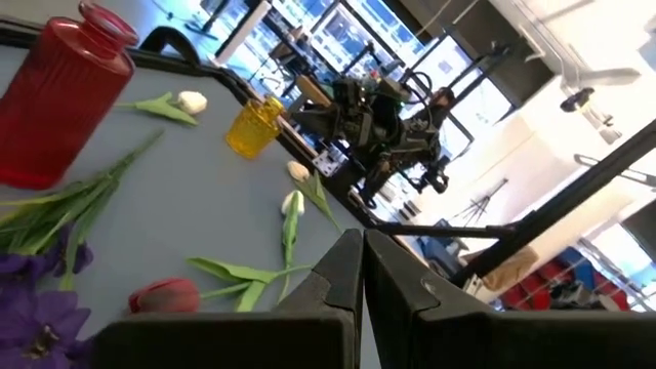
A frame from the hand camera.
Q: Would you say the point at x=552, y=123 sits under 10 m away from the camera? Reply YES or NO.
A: YES
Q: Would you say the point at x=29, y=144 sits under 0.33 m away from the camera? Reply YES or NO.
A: YES
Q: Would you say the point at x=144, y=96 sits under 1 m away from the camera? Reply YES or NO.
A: YES
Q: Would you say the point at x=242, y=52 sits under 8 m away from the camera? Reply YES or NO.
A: YES
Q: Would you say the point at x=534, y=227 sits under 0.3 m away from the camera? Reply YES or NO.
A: NO
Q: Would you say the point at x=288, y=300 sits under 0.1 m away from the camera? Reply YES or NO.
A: YES
